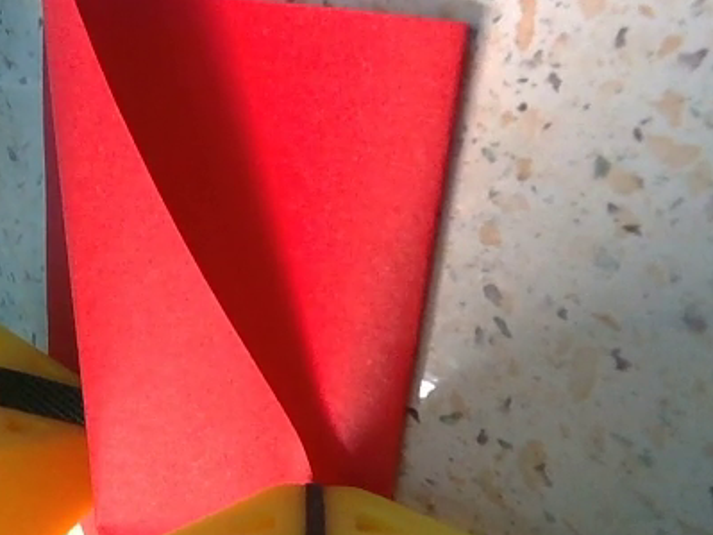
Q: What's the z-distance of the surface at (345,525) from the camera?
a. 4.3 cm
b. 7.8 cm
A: b.
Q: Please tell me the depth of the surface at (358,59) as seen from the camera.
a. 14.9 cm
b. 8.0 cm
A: b.
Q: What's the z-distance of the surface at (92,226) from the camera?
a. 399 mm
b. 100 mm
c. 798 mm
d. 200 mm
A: b.
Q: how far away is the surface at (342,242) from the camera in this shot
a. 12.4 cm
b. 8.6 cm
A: b.
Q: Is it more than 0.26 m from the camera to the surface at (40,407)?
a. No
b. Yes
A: a.
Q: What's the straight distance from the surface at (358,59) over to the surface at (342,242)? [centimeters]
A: 2.1 cm
